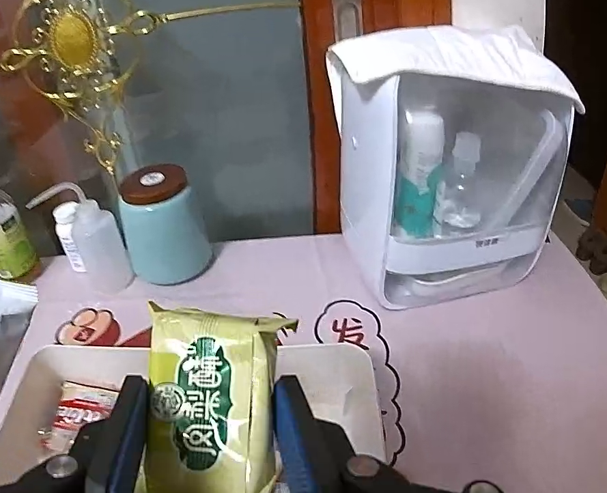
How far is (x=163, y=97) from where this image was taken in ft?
1.65

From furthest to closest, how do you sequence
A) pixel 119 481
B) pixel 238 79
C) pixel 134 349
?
pixel 238 79
pixel 134 349
pixel 119 481

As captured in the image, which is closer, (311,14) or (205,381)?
(205,381)

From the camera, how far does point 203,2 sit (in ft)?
1.43

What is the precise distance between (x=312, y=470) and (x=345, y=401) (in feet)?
1.02

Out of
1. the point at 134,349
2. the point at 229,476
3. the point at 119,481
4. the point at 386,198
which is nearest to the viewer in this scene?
the point at 119,481

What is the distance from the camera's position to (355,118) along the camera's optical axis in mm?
399

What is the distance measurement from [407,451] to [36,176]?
0.61m

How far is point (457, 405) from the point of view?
380mm

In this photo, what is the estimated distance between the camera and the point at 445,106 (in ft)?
1.22

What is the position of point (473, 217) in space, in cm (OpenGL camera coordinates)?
(18.6, 3.3, -42.6)

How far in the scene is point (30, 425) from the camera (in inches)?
11.44

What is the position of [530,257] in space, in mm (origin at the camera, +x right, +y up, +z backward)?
(295, -9, -481)

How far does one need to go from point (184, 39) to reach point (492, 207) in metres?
0.41

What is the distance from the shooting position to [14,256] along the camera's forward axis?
19.31 inches

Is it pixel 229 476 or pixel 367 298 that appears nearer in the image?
pixel 229 476

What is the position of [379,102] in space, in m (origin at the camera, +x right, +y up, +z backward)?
(0.070, 0.123, -0.345)

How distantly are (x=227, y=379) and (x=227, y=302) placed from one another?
393mm

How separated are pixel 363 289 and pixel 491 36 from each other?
1.088 feet

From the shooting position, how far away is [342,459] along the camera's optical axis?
8.4cm

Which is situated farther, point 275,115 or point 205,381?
point 275,115

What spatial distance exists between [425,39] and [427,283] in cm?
25.4

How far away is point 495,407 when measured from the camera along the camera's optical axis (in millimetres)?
376
